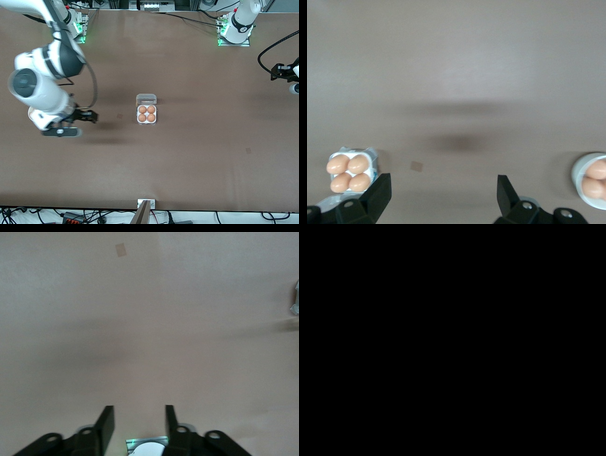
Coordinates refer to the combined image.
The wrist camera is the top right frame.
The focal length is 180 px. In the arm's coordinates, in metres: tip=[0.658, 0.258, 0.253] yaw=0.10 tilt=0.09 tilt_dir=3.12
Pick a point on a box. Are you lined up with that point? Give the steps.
Box: pixel (372, 160)
Spot straight below the gripper: (462, 126)
Gap right in the image ≈ -0.211 m
Gap up in the image ≈ -0.077 m
Image right, in the arm's axes = (cos(yaw), sin(yaw)) = (cos(0.10), sin(0.10)) = (0.995, 0.100)
Image up, in the arm's axes = (-sin(yaw), cos(yaw)) = (-0.100, 0.995)
Move = gap right × image right + gap up × image up = -0.211 × (0.995, 0.100) + (-0.077) × (-0.100, 0.995) = (-0.202, -0.098) m
Target = tip + move = (0.658, 0.258) + (-0.202, -0.098) = (0.456, 0.160) m
Distance to move = √((-0.202)² + (-0.098)²) = 0.225 m
Lined up (within 0.02 m)? 0.225 ≥ 0.02, so no
